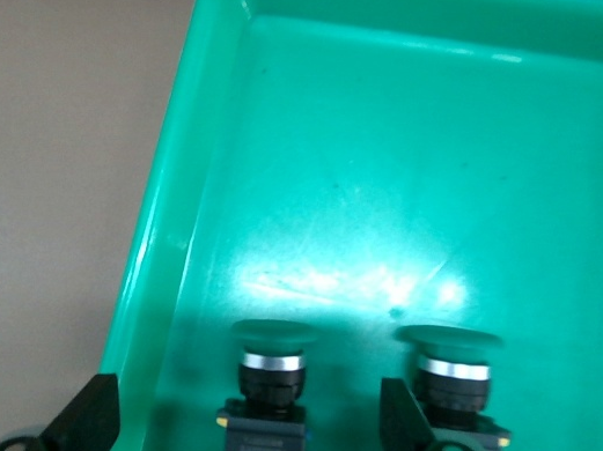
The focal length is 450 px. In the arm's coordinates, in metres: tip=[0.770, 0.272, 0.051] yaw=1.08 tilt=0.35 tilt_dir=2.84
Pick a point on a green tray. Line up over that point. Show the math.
Green tray: at (399, 148)
Spot straight below the gripper: (260, 381)
Offset right in the picture ≈ 0.070 m
Offset up in the picture ≈ 0.111 m
Picture right, in the arm's axes = (cos(yaw), sin(yaw)) = (cos(1.08), sin(1.08)) = (0.471, 0.882)
Picture up, in the arm's axes = (-sin(yaw), cos(yaw)) = (-0.882, 0.471)
Move = offset right × picture right + offset up × picture up = 0.070 × (0.471, 0.882) + 0.111 × (-0.882, 0.471) = (-0.065, 0.114) m
Target = tip + move = (0.770, 0.272) + (-0.065, 0.114) = (0.705, 0.386) m
Length of the move = √((-0.065)² + 0.114²) = 0.131 m
Lined up already (within 0.02 m)? 0.131 ≥ 0.02, so no
